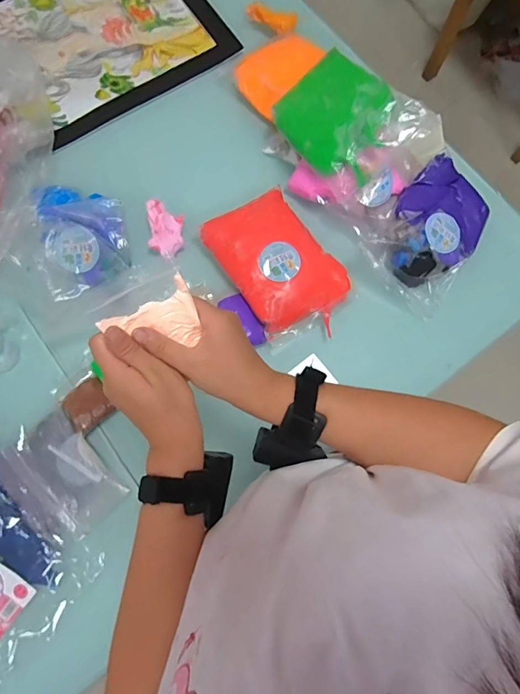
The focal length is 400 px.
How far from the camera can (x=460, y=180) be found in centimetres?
71.0

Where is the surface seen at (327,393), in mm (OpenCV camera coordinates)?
(61, 42, 367)

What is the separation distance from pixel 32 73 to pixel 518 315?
97.0cm

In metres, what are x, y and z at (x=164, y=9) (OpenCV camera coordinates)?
(-0.202, -0.716, 0.860)

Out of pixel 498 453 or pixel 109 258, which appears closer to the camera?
pixel 498 453

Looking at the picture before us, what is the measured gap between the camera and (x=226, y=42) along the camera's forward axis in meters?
0.839

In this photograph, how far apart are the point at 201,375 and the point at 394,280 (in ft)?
1.519

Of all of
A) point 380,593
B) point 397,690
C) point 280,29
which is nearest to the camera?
point 397,690

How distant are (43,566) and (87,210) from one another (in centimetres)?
58.0

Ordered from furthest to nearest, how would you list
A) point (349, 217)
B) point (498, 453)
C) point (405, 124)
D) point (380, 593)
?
point (349, 217) > point (405, 124) > point (498, 453) > point (380, 593)

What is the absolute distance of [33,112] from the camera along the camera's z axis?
0.703 meters

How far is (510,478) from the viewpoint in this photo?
275mm

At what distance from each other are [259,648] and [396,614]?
0.066 metres

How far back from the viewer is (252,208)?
708 millimetres

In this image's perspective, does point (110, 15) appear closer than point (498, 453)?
No

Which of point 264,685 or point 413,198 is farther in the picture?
point 413,198

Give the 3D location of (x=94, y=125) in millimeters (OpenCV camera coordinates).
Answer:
(-328, -438, 802)

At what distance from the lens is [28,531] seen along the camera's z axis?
1.985 feet

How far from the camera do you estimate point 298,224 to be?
719 mm

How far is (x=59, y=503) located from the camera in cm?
62.3

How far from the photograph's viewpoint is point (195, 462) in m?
0.359

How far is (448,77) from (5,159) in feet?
5.505

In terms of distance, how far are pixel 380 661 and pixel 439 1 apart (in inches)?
84.67
